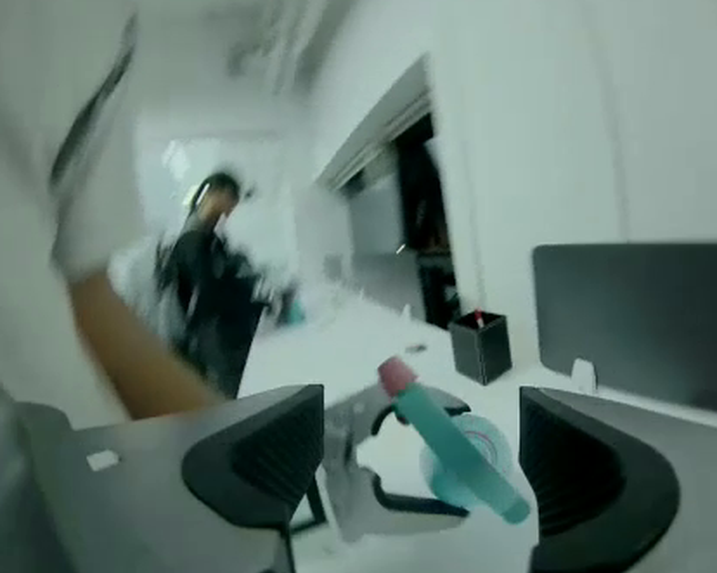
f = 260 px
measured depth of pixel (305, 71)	94.1 in
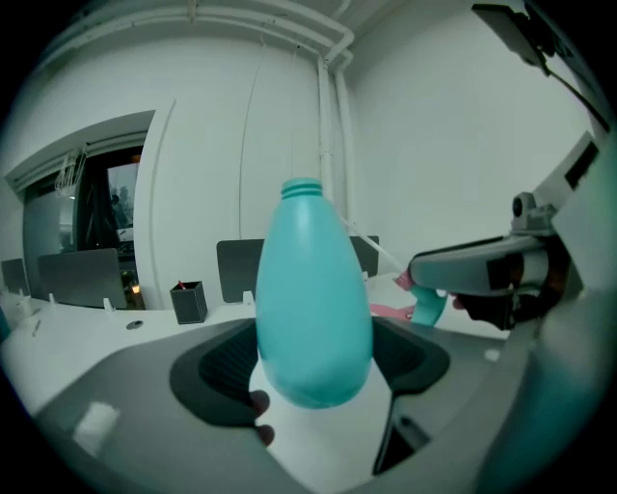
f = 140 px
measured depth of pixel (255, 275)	20.0 in
